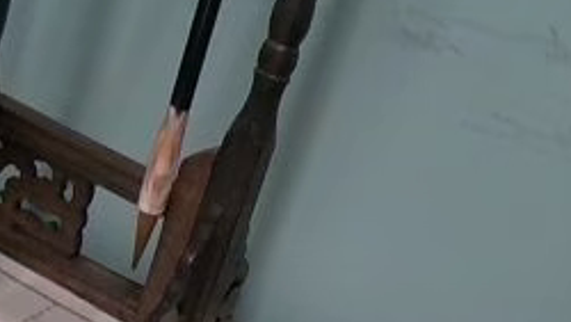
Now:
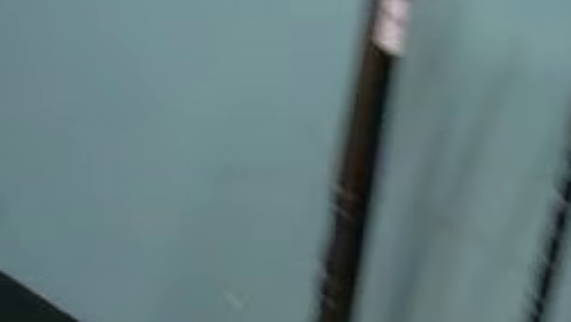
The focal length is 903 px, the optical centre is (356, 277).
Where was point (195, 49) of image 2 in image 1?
out of view
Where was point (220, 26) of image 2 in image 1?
out of view
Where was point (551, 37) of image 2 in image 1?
out of view
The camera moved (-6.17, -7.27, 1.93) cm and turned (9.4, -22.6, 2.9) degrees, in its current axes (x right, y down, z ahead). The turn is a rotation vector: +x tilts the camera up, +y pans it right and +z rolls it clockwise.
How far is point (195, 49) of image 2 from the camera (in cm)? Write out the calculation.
Same point in image 1: out of view, so can't triangulate
Depth ≈ 55.3 cm
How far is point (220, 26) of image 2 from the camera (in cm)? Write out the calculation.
Same point in image 1: out of view, so can't triangulate
Depth ≈ 53.8 cm
